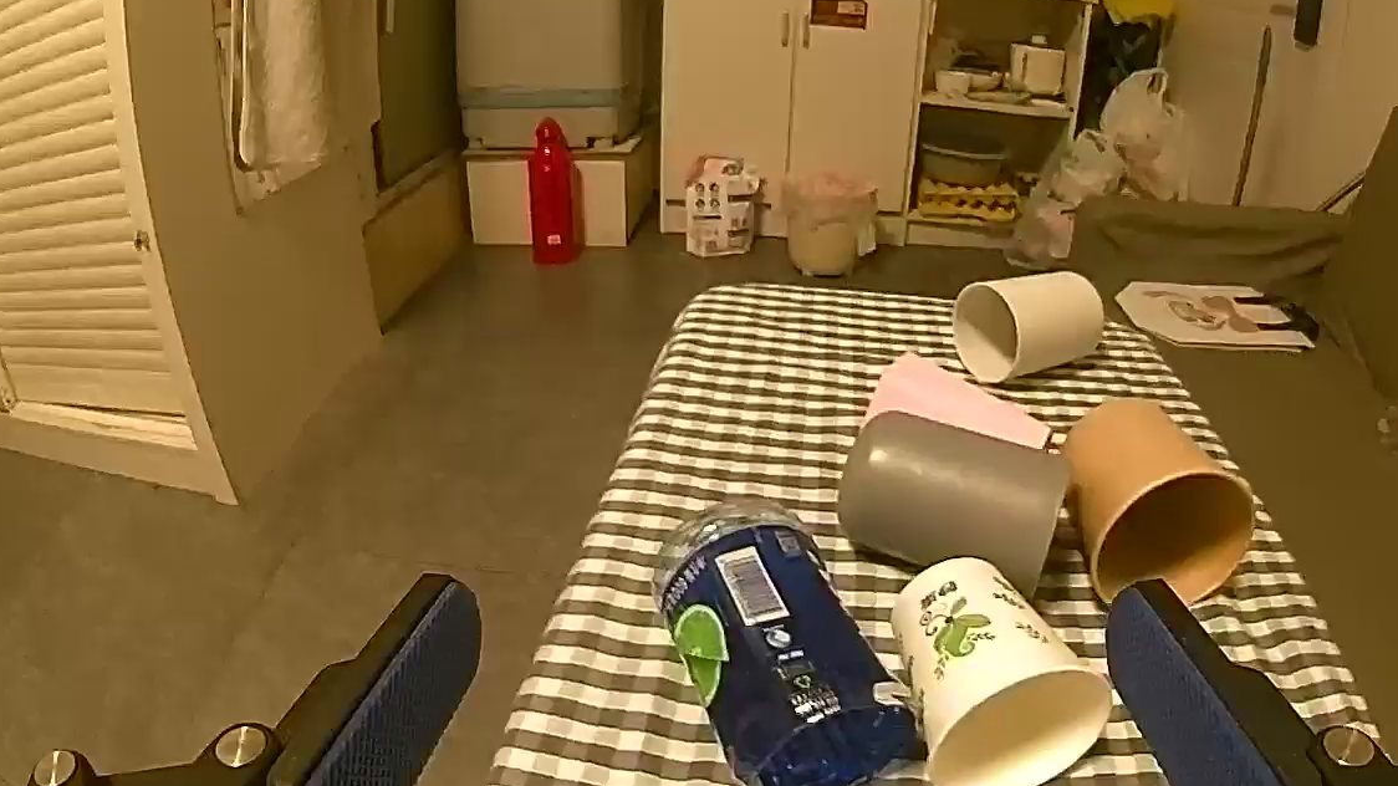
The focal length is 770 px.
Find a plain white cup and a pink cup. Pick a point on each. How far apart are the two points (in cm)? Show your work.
Plain white cup: pixel (1031, 325), depth ≈ 50.6 cm
Pink cup: pixel (950, 399), depth ≈ 40.5 cm
Offset in the image plane ≈ 9.1 cm
Depth offset = 50.6 − 40.5 = 10.1 cm
Total distance = √(offset in the image plane² + depth offset²) = √(9.1² + 10.1²) = 13.6 cm
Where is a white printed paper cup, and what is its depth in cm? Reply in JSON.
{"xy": [994, 679], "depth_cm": 23.4}
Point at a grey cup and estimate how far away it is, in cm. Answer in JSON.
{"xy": [950, 499], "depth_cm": 32.2}
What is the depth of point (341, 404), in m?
1.331
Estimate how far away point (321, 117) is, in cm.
111.5
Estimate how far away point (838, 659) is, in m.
0.239
